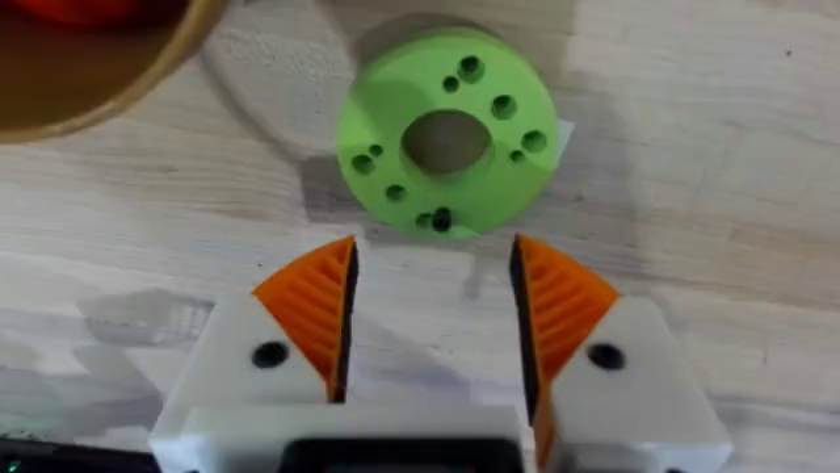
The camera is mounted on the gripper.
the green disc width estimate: 86 mm
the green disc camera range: 172 mm
